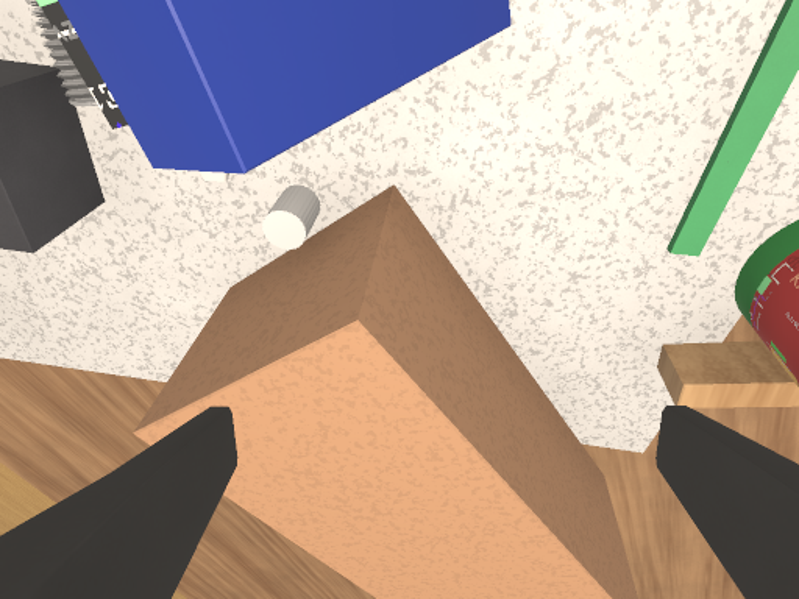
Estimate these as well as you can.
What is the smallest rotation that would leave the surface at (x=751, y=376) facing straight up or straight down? 88 degrees.
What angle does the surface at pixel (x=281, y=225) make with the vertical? 90 degrees.
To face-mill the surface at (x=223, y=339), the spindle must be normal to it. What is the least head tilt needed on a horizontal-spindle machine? 0 degrees.
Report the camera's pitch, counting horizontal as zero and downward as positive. 53 degrees.
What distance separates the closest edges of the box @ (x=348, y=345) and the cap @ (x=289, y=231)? 6 mm.
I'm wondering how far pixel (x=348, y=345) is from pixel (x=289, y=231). 79 mm.
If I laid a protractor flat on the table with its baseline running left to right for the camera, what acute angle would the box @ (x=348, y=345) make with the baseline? 55 degrees.
